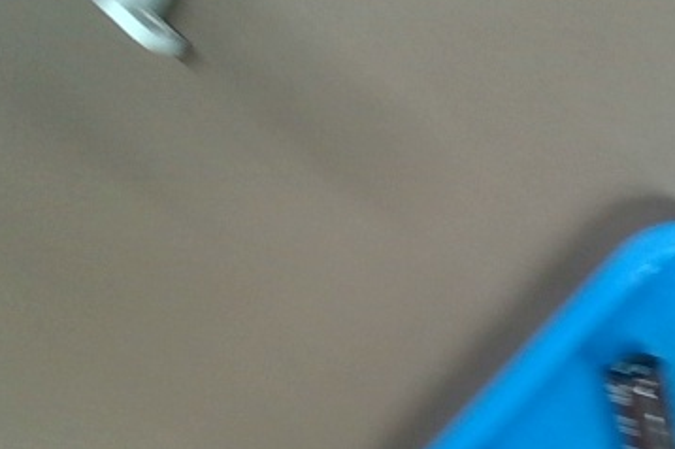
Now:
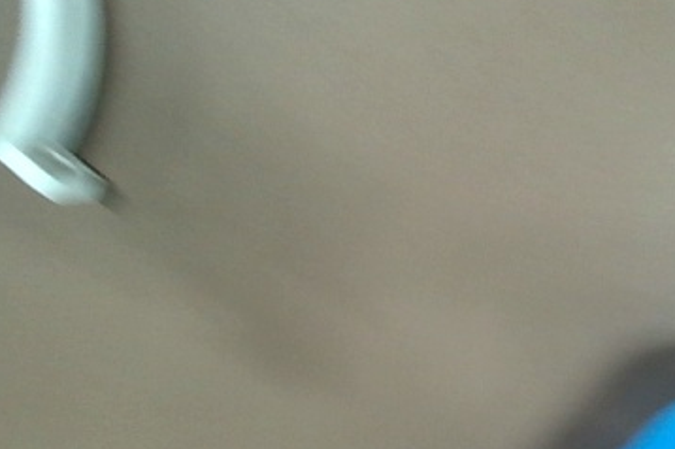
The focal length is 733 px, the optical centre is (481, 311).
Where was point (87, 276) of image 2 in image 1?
[167, 122]
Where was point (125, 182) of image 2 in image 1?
[200, 43]
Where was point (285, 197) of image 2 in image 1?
[327, 59]
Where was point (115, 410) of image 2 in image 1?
[184, 238]
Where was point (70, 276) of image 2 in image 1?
[154, 122]
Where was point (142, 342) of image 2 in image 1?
[208, 180]
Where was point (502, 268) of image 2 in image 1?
[500, 125]
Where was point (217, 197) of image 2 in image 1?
[273, 58]
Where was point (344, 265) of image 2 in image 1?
[372, 118]
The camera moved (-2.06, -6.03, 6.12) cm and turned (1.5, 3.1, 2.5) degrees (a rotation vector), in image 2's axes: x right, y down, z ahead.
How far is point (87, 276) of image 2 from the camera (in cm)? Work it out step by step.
Same point in image 1: (167, 122)
Lens distortion: small
With the camera's turn undone = (167, 122) rotated by (-1.5, -3.1, -2.5) degrees = (113, 153)
Shift in y = 153 - 276 = -123 px
Pixels from centre = 153 - 311 = -158 px
Depth = (focal length · move down - pixels from centre · move ahead) / shift = (733 · (-6.03) - (-158) · 6.12) / (-123) = (-4419.99 - (-966.96)) / (-123) = -3453.03 / (-123) = 28.1 cm
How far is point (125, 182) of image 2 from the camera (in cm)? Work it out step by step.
Same point in image 1: (200, 43)
Lens distortion: small
With the camera's turn undone = (200, 43) rotated by (-1.5, -3.1, -2.5) degrees = (145, 72)
Shift in y = 72 - 182 = -110 px
Pixels from centre = 72 - 311 = -239 px
Depth = (focal length · move down - pixels from centre · move ahead) / shift = (733 · (-6.03) - (-239) · 6.12) / (-110) = (-4419.99 - (-1462.68)) / (-110) = -2957.31 / (-110) = 26.9 cm
